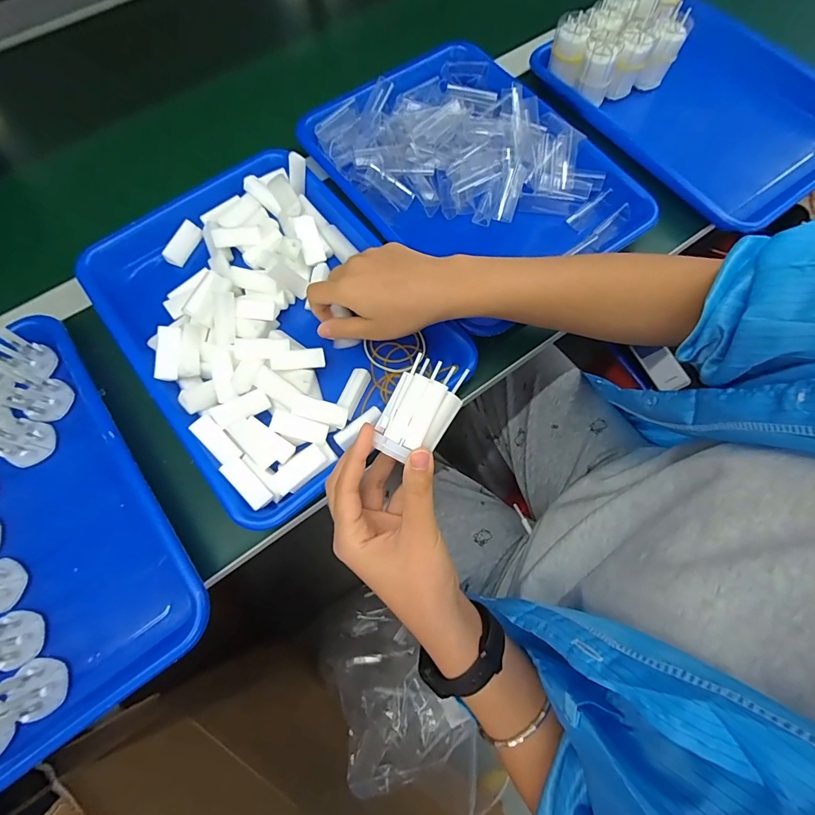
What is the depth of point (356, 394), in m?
0.369
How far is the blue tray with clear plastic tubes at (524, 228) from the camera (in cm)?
44.7
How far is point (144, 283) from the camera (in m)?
0.371
